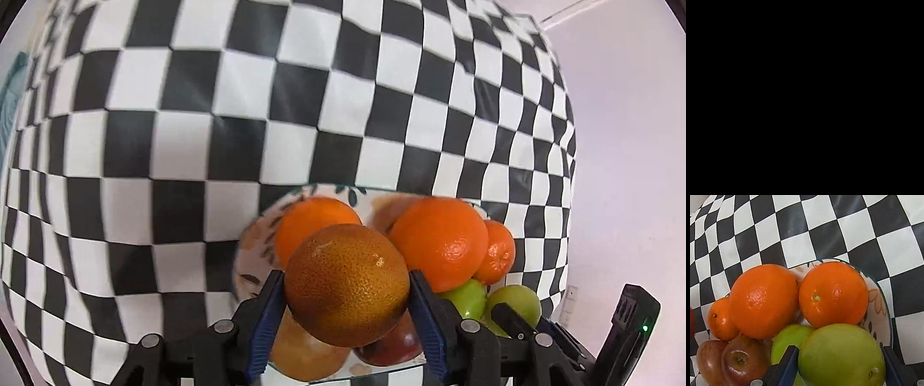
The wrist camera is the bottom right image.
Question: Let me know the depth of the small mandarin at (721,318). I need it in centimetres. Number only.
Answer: 21.6

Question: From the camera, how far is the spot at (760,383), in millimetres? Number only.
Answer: 74

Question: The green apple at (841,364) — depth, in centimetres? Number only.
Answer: 8.3

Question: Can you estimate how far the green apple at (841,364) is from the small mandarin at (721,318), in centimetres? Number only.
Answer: 19.0

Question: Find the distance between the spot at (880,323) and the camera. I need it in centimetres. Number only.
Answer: 14.4

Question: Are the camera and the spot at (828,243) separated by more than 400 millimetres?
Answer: no

